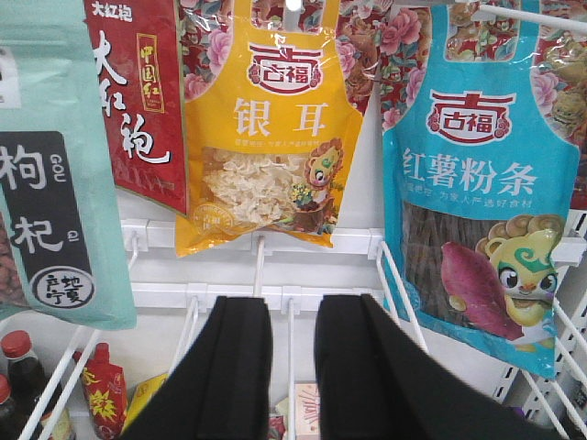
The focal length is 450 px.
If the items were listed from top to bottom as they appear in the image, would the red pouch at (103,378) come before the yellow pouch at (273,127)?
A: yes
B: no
B
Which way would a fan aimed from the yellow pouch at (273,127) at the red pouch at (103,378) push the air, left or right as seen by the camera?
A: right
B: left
B
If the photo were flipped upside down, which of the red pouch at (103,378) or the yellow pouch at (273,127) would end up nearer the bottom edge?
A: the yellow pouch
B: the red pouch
A
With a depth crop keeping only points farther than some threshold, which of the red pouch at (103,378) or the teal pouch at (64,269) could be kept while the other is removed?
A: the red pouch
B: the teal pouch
A
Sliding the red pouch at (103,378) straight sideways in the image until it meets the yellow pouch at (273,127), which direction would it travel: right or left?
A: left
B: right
B
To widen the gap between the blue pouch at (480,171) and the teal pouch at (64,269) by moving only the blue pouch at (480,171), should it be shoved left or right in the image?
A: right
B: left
A
